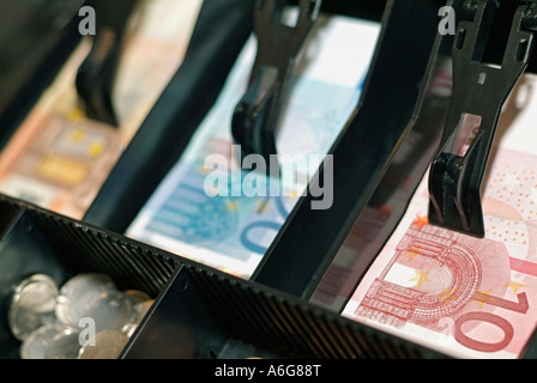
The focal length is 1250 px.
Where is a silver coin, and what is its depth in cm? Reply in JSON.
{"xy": [32, 305], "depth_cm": 46.9}
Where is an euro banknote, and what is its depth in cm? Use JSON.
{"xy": [227, 189], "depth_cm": 50.1}
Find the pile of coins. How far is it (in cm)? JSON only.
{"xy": [74, 317], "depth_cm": 46.4}
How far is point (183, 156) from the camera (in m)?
0.52
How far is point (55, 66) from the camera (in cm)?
57.2
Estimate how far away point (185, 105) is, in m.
0.52
